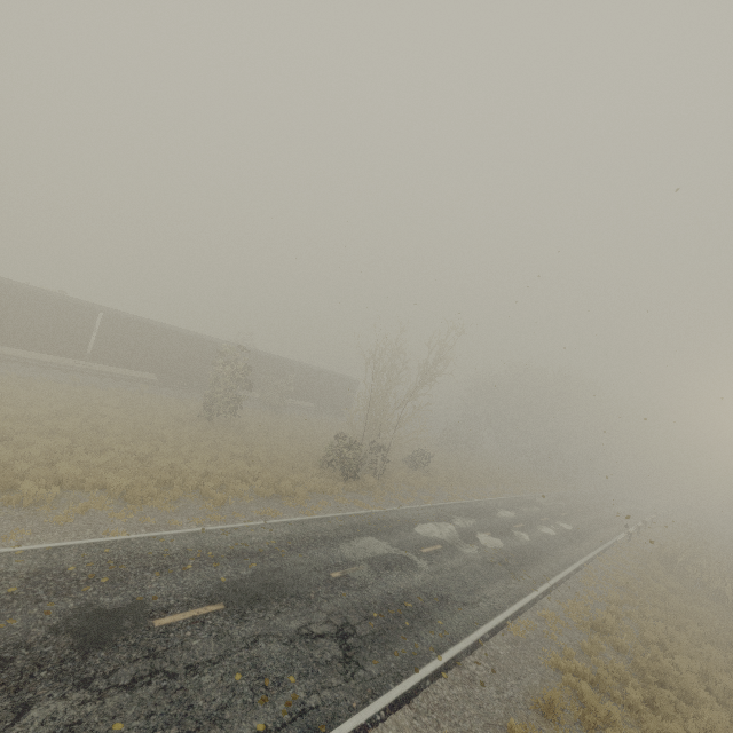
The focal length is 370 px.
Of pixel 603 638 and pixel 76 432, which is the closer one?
pixel 603 638

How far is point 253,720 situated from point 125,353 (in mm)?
26546

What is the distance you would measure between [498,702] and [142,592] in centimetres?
878

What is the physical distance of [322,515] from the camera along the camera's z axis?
15.7m

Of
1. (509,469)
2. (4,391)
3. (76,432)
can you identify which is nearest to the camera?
(76,432)

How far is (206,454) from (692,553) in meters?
31.9

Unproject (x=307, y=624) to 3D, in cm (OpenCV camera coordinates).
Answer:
(-145, 633, 898)

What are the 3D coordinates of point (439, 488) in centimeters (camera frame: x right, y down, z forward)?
(537, 901, 2708)

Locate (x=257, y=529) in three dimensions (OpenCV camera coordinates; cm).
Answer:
(-384, 573, 1288)

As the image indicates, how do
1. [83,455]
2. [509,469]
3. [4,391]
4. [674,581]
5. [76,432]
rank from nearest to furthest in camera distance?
[83,455]
[76,432]
[4,391]
[674,581]
[509,469]

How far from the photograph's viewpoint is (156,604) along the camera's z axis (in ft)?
26.8

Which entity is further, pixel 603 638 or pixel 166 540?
pixel 603 638

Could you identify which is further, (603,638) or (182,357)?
(182,357)

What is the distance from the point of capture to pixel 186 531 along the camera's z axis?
37.7 feet

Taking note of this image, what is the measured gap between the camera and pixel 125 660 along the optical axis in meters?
6.70

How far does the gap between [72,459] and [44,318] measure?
15.1 meters

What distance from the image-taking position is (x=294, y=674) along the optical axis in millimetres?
7555

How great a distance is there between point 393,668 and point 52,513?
10.3 metres

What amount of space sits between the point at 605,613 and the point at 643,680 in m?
2.45

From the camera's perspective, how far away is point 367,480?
2188 cm

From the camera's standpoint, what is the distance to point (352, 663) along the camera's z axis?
8.29 m
